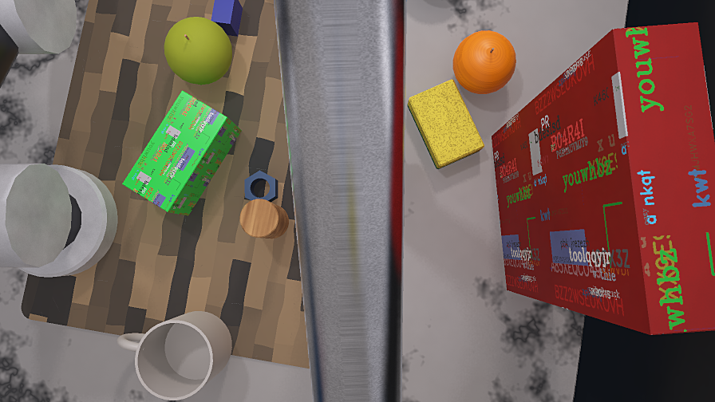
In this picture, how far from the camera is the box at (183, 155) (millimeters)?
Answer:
590 mm
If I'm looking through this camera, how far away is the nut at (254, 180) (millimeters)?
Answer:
640 mm
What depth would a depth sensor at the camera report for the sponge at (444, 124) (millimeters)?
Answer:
631 mm
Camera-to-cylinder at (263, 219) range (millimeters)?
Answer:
571 mm
